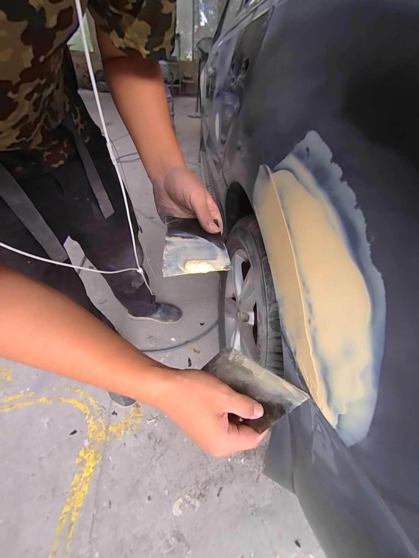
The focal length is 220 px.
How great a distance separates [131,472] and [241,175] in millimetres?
949

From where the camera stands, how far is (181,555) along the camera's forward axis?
598mm

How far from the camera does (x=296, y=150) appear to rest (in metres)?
0.28

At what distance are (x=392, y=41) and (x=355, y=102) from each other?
4.1cm

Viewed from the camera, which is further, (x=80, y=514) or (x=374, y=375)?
(x=80, y=514)

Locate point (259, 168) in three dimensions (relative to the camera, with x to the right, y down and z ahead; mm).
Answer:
(85, -189, 373)

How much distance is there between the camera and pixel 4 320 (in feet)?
0.71

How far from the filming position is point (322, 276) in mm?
237

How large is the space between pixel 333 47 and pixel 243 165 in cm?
25.4

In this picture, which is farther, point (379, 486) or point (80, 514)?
point (80, 514)

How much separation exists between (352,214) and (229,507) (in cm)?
89.4

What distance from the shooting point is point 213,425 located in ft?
0.73

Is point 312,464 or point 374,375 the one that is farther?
point 312,464

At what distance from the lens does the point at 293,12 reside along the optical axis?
32.7cm

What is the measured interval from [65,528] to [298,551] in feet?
2.17

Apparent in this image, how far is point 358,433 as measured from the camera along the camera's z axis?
0.710 feet

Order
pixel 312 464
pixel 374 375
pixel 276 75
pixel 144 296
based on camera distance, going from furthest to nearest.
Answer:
pixel 144 296
pixel 276 75
pixel 312 464
pixel 374 375

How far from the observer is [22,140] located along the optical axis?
0.27m

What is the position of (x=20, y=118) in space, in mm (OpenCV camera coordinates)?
(-209, -178, 241)

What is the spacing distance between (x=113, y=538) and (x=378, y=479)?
0.80m

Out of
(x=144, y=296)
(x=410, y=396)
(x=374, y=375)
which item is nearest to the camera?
(x=410, y=396)

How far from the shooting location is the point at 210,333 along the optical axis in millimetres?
1075

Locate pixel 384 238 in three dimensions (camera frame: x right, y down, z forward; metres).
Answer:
(0.149, -0.035, 0.185)
